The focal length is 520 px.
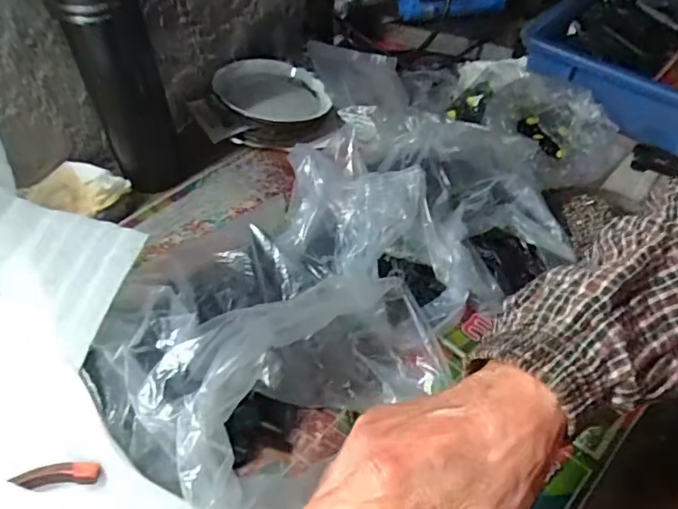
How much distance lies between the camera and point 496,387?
0.728ft

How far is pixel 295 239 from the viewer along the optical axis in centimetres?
43.7

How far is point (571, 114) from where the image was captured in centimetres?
59.5

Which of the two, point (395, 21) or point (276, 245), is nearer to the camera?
point (276, 245)

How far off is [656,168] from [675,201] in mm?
372

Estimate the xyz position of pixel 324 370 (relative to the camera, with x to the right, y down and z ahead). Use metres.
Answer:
(-0.011, 0.089, 0.396)

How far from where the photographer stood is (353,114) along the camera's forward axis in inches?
23.16

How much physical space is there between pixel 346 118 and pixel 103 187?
27.2 centimetres

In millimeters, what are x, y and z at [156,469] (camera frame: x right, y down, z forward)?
(-116, 137, 326)

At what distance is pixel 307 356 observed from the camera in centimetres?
39.0

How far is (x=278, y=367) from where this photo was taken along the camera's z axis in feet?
1.238

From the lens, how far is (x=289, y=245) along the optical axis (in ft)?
1.431

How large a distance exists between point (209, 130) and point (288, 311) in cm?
32.5

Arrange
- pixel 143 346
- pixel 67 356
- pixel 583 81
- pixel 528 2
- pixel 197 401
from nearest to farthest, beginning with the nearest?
pixel 197 401
pixel 143 346
pixel 67 356
pixel 583 81
pixel 528 2

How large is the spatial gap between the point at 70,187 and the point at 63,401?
0.834 feet

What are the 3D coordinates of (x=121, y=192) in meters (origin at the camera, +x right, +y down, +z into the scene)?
(-0.222, -0.063, 0.526)

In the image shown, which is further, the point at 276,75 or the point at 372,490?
the point at 276,75

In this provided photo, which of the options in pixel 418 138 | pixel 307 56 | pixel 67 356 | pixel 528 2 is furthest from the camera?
pixel 528 2

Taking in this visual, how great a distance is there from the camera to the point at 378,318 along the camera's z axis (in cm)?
42.0

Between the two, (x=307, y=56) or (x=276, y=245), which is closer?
(x=276, y=245)

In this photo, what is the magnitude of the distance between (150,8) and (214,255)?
0.308 m

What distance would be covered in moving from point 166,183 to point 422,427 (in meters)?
0.460

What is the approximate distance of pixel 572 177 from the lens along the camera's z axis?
0.547m
